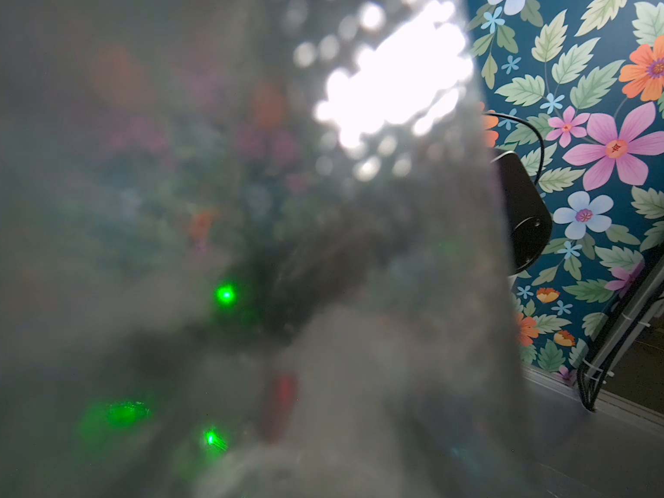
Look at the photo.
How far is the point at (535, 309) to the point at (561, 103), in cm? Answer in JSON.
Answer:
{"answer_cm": 37.1}
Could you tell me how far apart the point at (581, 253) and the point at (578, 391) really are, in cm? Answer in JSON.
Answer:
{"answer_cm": 27.8}
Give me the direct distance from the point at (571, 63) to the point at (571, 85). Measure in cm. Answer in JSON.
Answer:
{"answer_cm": 3.2}
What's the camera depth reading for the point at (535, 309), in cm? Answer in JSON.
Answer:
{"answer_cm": 64.6}
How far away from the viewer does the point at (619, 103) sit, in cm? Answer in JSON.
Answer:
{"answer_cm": 51.3}
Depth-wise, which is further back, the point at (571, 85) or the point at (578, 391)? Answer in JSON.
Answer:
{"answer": "point at (578, 391)"}
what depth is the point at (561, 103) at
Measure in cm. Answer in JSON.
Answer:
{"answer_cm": 53.8}
